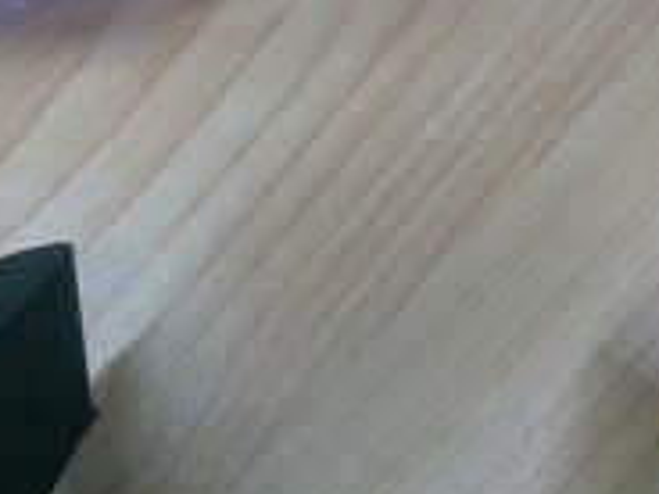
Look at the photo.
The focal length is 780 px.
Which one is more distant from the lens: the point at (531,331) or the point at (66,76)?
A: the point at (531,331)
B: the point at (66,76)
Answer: B
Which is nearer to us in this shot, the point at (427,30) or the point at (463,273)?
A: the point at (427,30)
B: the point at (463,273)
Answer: B
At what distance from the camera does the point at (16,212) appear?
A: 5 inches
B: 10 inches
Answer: A
